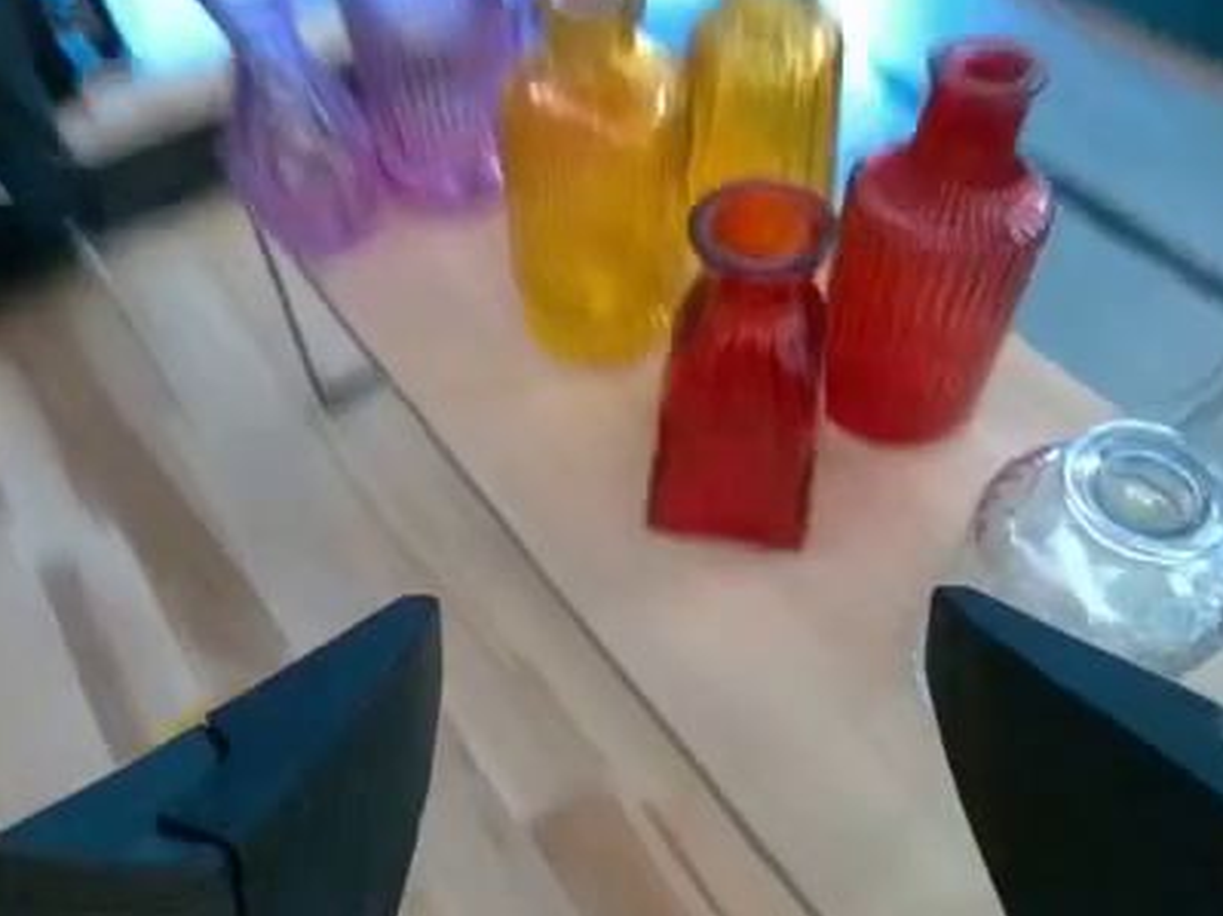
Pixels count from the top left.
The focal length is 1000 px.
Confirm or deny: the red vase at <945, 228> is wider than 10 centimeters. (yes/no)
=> no
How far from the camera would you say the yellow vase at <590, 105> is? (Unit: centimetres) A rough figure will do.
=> 30
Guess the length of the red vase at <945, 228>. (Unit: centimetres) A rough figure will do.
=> 13
